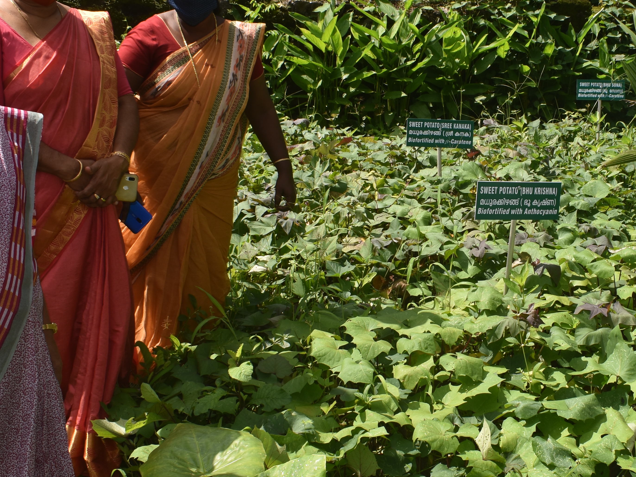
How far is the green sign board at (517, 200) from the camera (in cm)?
316.6
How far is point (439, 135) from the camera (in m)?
4.098
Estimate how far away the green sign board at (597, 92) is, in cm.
515.6
